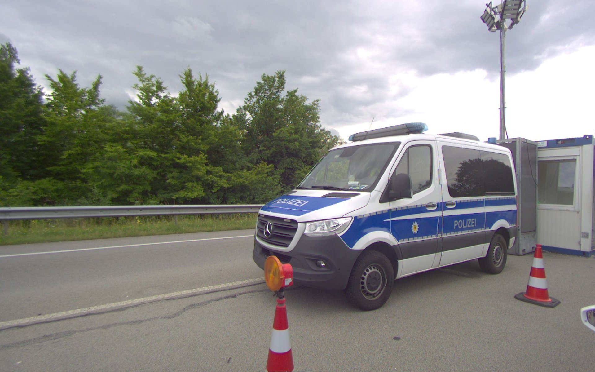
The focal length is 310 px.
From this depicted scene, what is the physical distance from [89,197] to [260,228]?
464 inches

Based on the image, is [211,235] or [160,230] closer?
[211,235]

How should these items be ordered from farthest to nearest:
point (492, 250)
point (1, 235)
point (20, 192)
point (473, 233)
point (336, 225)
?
1. point (20, 192)
2. point (1, 235)
3. point (492, 250)
4. point (473, 233)
5. point (336, 225)

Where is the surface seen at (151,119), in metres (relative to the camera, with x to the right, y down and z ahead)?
(-7.89, -3.51, 16.25)

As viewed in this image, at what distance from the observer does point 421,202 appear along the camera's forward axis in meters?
4.35

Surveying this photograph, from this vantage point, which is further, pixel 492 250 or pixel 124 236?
pixel 124 236

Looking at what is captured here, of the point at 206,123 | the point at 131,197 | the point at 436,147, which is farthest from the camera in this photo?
the point at 206,123

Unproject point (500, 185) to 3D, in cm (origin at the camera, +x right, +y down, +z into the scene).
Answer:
(372, -4, 564)

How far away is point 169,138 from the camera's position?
16131mm

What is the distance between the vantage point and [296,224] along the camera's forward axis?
3582 mm

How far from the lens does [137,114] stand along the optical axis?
16.0 m

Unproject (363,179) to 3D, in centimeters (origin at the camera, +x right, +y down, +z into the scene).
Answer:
(121, -15, 583)

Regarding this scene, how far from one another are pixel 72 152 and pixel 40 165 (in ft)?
7.15

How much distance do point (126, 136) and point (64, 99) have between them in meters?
2.95

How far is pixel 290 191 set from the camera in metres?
4.36

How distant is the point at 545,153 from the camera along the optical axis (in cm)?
791

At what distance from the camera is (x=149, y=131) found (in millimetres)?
14441

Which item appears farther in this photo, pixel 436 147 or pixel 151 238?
pixel 151 238

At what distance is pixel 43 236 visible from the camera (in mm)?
7492

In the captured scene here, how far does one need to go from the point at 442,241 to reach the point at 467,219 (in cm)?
61

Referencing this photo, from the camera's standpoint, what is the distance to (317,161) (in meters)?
5.47

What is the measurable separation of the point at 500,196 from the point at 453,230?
1637mm

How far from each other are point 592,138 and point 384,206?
23.8 feet
